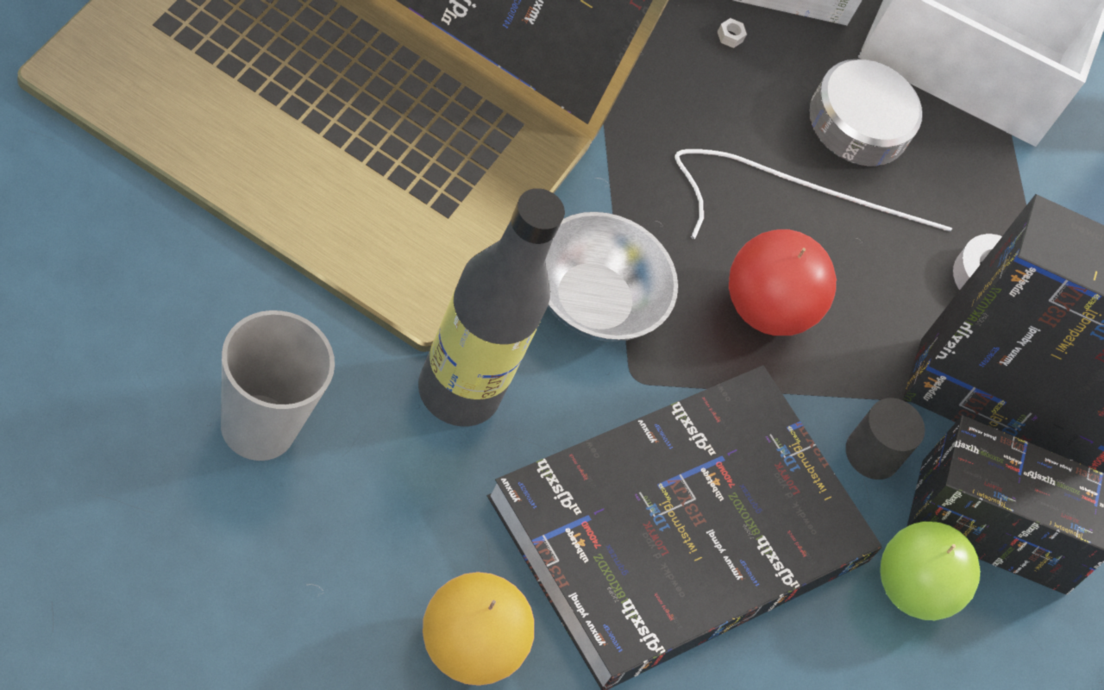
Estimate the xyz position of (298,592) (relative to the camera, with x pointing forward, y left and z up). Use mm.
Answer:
(1425, 165, -161)

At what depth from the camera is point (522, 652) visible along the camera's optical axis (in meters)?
1.390

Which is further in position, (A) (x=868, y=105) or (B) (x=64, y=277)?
(A) (x=868, y=105)

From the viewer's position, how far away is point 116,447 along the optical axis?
144.3 cm

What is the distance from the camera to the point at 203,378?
148.6cm

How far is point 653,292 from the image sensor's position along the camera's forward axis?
159.8cm

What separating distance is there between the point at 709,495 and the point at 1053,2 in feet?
1.887

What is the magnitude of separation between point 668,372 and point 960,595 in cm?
26.3

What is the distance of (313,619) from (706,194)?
478mm

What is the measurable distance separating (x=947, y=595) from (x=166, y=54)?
0.682m

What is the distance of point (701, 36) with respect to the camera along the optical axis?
1756 mm

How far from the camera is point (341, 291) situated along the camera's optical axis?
1.536 m

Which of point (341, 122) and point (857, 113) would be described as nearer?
point (341, 122)

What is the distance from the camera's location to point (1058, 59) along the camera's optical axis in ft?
6.038

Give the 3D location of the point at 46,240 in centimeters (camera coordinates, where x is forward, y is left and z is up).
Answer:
(150.9, 35.0, 7.2)

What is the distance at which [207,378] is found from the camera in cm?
148.7

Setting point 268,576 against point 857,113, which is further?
point 857,113
